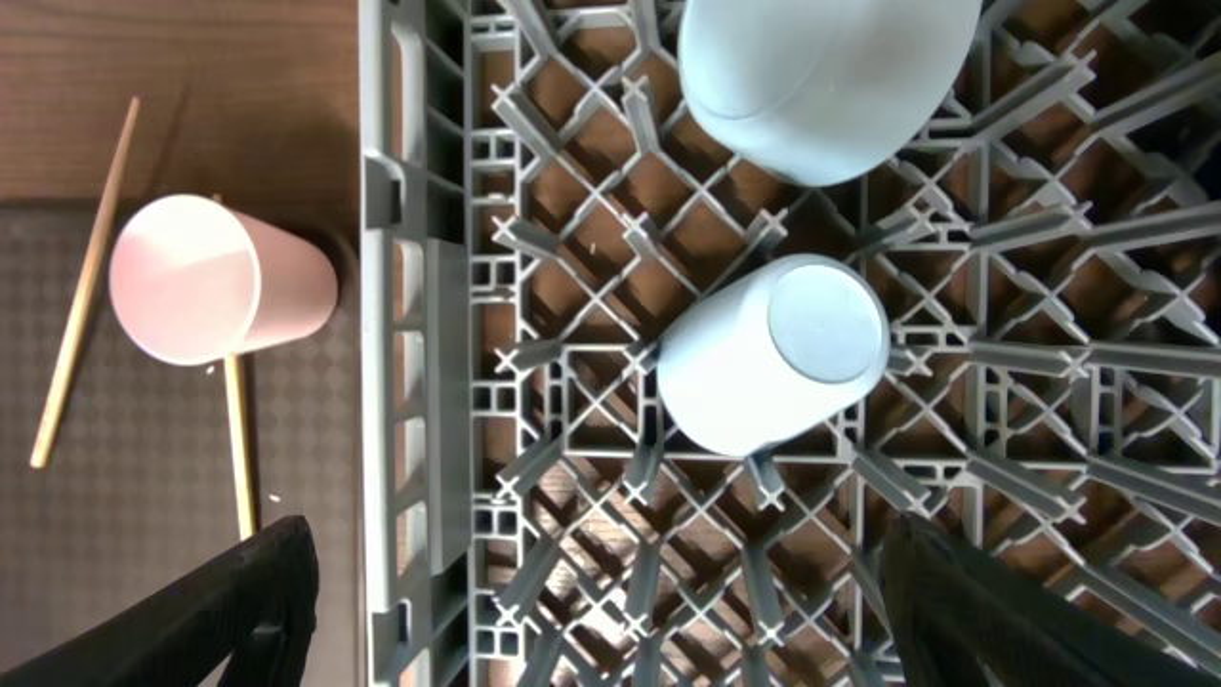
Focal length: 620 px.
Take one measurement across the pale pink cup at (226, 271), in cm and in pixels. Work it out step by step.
Real span ≈ 7.2 cm
Opposite edges: (187, 364), (249, 219)
Span in pixels = √((249 - 187)² + (364 - 219)²) = 158 px
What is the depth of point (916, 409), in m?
0.29
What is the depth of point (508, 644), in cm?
33.7
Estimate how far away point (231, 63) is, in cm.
36.7
